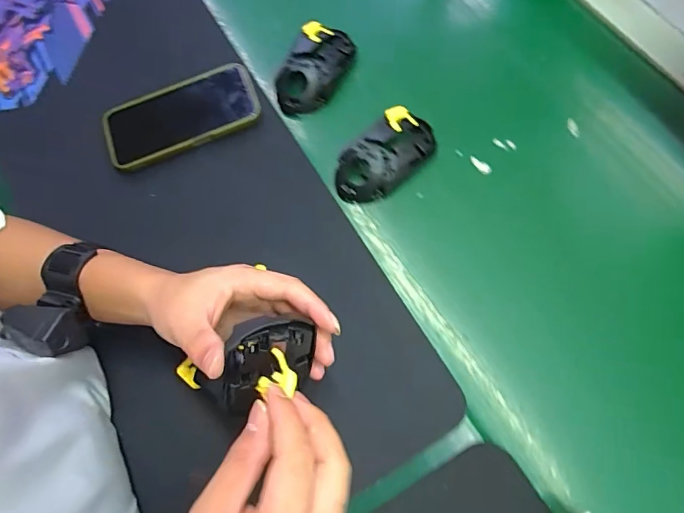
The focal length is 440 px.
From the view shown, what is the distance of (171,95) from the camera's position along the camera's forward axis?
500 millimetres

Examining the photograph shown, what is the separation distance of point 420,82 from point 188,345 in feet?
1.907

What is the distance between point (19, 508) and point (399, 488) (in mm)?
265

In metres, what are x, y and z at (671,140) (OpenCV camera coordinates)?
(0.352, -0.124, 0.472)

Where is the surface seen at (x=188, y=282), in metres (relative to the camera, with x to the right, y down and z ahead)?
(-0.110, 0.019, 0.318)

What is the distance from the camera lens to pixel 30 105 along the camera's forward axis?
522 mm

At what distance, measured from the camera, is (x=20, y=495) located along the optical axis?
246 millimetres

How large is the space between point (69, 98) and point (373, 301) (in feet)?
1.408

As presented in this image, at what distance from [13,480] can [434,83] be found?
670 millimetres

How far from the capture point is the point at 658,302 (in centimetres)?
45.7

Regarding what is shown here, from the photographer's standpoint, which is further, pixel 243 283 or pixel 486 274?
pixel 486 274

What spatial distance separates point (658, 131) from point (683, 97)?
51 millimetres

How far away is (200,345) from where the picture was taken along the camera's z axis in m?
0.270

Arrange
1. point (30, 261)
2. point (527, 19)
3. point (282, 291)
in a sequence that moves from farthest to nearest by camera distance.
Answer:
point (527, 19) > point (30, 261) > point (282, 291)

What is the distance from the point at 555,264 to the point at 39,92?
0.638m

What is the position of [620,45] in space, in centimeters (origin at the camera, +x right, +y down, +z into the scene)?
(32.3, -24.5, 51.4)

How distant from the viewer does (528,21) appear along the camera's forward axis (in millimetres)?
570

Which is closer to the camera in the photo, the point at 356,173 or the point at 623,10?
the point at 356,173

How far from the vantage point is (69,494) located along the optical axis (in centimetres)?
28.0

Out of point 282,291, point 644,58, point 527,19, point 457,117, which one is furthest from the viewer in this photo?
point 457,117

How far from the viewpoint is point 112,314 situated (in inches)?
13.77

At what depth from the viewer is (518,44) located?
58.4cm

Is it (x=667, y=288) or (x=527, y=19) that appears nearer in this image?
(x=667, y=288)
